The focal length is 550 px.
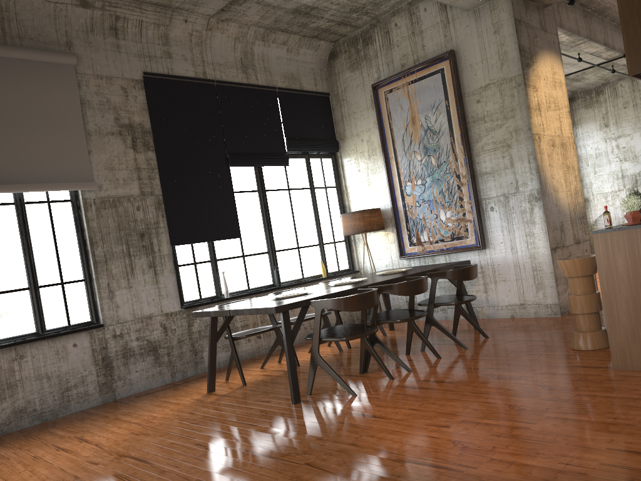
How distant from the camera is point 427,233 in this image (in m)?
9.32

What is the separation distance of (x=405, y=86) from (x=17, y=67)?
5713mm

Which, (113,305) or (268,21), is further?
(268,21)

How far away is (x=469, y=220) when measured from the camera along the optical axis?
8.72m

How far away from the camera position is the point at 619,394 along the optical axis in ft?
14.1

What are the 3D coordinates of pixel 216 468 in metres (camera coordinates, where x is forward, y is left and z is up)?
(4.15, 0.78, -1.57)

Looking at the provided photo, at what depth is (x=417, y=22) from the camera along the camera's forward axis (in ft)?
29.6

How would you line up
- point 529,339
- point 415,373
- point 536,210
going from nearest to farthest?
point 415,373 → point 529,339 → point 536,210

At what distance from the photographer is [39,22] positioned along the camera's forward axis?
275 inches

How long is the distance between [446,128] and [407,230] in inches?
72.5

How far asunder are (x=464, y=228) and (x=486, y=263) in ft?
2.10

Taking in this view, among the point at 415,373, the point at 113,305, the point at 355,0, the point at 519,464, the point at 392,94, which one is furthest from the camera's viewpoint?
the point at 392,94

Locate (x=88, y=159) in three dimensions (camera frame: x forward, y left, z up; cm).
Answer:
(721, 301, 129)

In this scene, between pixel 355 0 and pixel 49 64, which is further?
pixel 355 0

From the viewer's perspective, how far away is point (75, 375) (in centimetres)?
686

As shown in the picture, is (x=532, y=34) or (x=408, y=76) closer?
(x=532, y=34)

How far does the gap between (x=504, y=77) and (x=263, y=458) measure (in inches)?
255

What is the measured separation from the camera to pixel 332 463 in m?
3.88

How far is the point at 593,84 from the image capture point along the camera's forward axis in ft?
56.9

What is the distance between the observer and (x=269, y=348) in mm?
8948

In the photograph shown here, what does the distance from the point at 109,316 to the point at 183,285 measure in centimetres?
122

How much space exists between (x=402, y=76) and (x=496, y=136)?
2.01 metres

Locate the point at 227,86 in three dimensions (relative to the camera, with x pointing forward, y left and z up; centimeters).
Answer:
(893, 150, 276)
